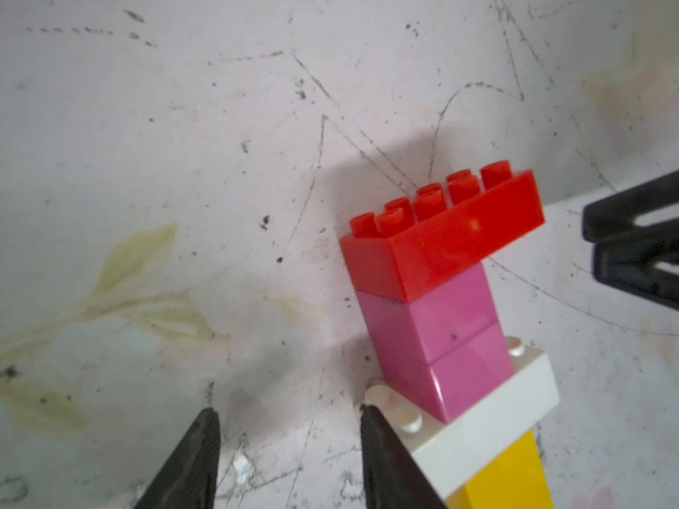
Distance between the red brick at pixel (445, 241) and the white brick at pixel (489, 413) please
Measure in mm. ~55 mm
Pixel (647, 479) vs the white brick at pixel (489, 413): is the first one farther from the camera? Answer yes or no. yes
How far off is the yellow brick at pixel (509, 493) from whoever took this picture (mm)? ~121 mm
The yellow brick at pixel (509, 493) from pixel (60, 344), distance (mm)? ~150 mm
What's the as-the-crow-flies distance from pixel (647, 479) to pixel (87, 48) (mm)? ~328 mm
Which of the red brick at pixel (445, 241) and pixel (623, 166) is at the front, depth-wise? the red brick at pixel (445, 241)
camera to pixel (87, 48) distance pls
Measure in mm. ~86 mm
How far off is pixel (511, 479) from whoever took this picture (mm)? ~121 mm
